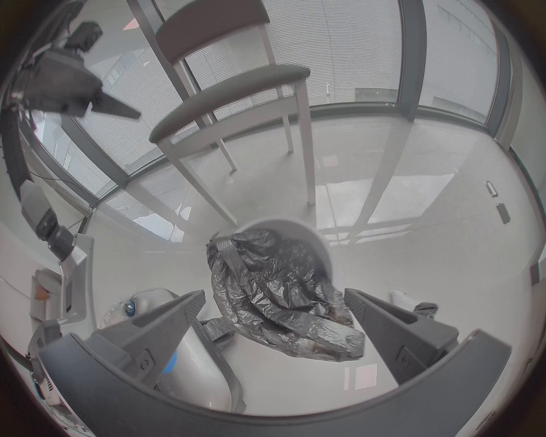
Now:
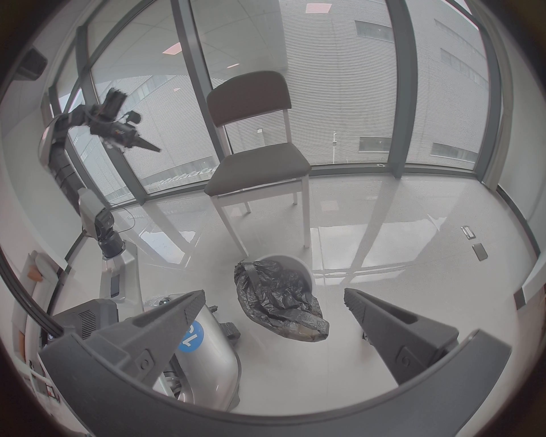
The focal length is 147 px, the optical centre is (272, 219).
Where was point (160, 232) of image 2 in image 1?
[142, 213]
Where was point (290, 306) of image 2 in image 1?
[297, 307]
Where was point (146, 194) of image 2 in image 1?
[126, 175]
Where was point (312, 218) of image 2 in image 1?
[315, 166]
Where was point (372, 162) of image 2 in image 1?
[380, 101]
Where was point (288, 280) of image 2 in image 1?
[291, 258]
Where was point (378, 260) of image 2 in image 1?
[404, 217]
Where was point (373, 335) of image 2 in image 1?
on the gripper
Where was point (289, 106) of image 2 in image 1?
[267, 21]
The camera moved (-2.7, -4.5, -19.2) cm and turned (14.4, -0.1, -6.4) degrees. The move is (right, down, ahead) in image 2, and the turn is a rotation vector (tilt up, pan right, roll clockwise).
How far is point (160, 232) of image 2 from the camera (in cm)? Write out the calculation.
In image 1: (142, 213)
Lens distortion: too large to triangulate
Depth by eye ≈ 109.9 cm
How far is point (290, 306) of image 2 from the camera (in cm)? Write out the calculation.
In image 1: (297, 307)
Lens distortion: too large to triangulate
Depth by eye ≈ 36.2 cm
